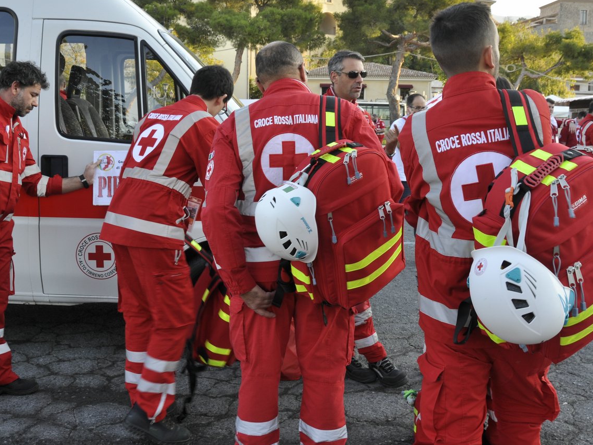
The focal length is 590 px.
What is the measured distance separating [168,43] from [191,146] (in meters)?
1.63

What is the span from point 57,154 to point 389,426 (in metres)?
3.01

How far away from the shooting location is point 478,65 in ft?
7.51

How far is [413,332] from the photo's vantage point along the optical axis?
5141mm

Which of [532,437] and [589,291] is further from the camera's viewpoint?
[532,437]

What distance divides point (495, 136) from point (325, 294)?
880 mm

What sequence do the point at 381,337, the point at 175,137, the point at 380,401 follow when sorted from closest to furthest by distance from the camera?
the point at 175,137 < the point at 380,401 < the point at 381,337

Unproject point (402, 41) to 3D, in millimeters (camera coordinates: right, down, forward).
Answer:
(7782, -13347, 43717)

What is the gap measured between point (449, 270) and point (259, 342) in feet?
2.83

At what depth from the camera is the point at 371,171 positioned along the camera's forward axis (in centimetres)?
238

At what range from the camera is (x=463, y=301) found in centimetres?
221

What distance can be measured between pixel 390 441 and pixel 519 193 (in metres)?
1.96

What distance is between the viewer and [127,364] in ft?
11.7

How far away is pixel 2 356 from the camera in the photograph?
377 cm

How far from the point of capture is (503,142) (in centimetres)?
219

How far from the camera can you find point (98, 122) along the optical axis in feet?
14.5

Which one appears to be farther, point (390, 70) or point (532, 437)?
point (390, 70)

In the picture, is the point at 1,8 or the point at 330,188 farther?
the point at 1,8

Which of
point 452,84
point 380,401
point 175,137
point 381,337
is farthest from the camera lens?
point 381,337

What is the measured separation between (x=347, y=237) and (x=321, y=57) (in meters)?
50.3

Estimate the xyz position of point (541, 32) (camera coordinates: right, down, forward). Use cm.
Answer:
(2931, -2280, 7239)

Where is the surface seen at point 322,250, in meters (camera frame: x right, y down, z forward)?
(0.10, 0.11, 2.37)

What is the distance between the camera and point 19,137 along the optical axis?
3756mm
